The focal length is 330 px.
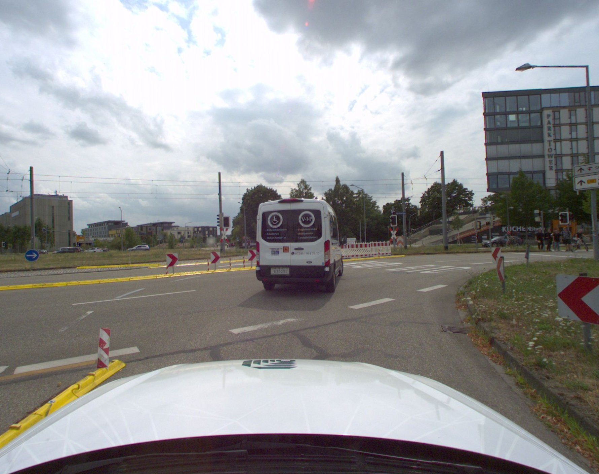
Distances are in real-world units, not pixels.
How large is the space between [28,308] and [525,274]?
14.0 m

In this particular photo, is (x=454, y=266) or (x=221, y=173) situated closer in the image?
(x=454, y=266)

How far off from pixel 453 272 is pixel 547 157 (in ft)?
229

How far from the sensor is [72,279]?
37.7 ft

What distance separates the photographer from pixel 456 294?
8.61 metres

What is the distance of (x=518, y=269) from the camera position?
1255 centimetres

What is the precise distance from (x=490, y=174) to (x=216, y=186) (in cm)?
5719

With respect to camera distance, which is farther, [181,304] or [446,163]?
[446,163]

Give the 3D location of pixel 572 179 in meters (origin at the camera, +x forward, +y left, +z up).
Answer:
(19.75, -14.85, 3.12)

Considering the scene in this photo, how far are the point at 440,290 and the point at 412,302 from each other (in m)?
2.01

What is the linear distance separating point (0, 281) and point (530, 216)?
205 ft

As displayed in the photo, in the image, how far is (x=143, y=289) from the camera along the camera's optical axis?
9123 millimetres

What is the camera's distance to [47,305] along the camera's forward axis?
6.91 meters

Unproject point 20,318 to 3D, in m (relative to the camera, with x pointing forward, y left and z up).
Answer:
(5.71, 5.38, -1.56)

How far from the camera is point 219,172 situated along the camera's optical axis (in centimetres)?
3457

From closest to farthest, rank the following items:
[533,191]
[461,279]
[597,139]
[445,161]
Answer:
[461,279] < [445,161] < [533,191] < [597,139]

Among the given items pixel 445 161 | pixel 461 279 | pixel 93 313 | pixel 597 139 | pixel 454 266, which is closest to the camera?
pixel 93 313

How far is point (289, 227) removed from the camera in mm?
8201

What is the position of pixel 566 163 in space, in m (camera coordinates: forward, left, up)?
(67.72, -49.87, 13.80)

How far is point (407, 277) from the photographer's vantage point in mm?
11972

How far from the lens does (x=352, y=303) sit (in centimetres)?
756

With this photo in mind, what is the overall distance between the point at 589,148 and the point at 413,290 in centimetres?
7979

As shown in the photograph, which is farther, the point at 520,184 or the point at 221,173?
the point at 520,184
